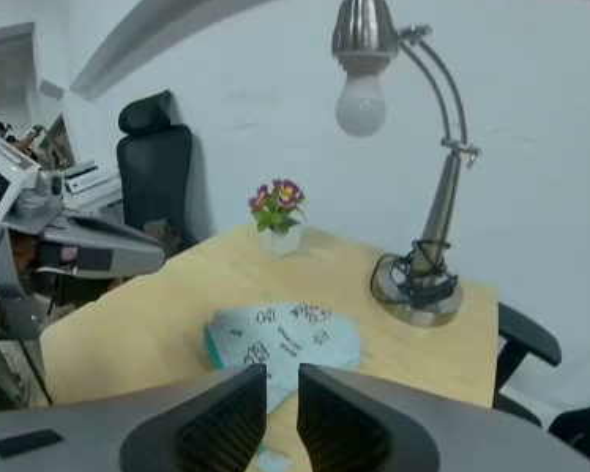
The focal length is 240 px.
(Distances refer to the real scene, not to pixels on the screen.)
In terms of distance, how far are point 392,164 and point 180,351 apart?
61.1cm

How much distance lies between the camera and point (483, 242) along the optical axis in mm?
524

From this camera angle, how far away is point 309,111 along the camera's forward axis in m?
0.64

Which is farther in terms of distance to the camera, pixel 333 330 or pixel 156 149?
pixel 156 149

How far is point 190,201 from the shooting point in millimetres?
1140

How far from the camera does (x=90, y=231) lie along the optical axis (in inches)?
6.06

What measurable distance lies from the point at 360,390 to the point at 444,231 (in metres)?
0.31

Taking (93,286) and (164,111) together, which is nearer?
(93,286)

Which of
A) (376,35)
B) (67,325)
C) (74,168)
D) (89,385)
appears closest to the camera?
(376,35)

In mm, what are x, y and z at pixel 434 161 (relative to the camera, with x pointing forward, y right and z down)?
(522, 337, -181)

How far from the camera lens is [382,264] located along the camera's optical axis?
415mm

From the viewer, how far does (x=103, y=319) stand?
1.065 ft

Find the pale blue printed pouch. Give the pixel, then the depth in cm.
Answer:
[286,335], 26.4 cm

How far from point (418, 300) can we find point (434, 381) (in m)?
0.12

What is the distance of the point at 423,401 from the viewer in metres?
0.07

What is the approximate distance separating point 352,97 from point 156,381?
38.8 centimetres

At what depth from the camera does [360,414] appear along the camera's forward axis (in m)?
0.06

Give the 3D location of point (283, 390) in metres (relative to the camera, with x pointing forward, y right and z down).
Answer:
(0.219, -0.011, 0.160)
